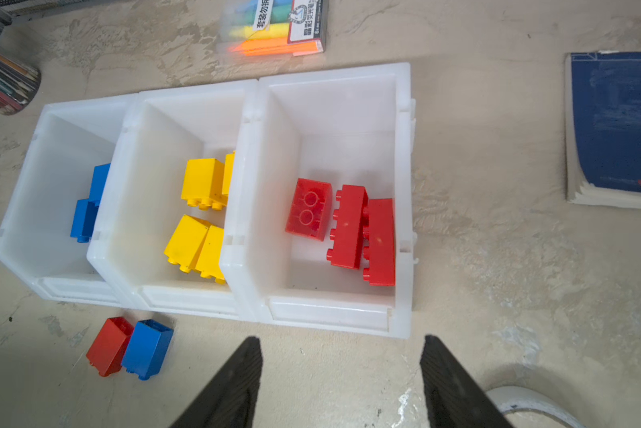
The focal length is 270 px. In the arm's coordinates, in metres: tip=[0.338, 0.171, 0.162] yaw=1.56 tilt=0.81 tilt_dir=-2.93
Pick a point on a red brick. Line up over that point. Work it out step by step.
Red brick: pixel (109, 345)
Spot straight below the gripper: (374, 324)
Error right in the image ≈ -0.264 m
Error up in the image ≈ -0.022 m
Image right, in the arm's axes = (cos(yaw), sin(yaw)) = (cos(1.56), sin(1.56)) = (0.011, 1.000)
Image up, in the arm's axes = (-sin(yaw), cos(yaw)) = (-1.000, 0.011)
Move = error right × image right + error up × image up = -0.264 × (0.011, 1.000) + (-0.022) × (-1.000, 0.011) = (0.019, -0.264) m
New position = tip + move = (0.338, 0.171) + (0.019, -0.264) = (0.357, -0.093) m
Distance to move = √(0.019² + (-0.264)²) = 0.265 m
Lined up before moving (within 0.02 m)? 0.265 ≥ 0.02, so no
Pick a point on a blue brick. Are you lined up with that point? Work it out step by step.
Blue brick: pixel (147, 348)
Spot straight below the gripper: (374, 324)
Error right in the image ≈ -0.218 m
Error up in the image ≈ -0.023 m
Image right, in the arm's axes = (cos(yaw), sin(yaw)) = (cos(1.56), sin(1.56)) = (0.011, 1.000)
Image up, in the arm's axes = (-sin(yaw), cos(yaw)) = (-1.000, 0.011)
Move = error right × image right + error up × image up = -0.218 × (0.011, 1.000) + (-0.023) × (-1.000, 0.011) = (0.021, -0.218) m
New position = tip + move = (0.338, 0.171) + (0.021, -0.218) = (0.359, -0.047) m
Distance to move = √(0.021² + (-0.218)²) = 0.219 m
Lined up (within 0.02 m)? 0.219 ≥ 0.02, so no
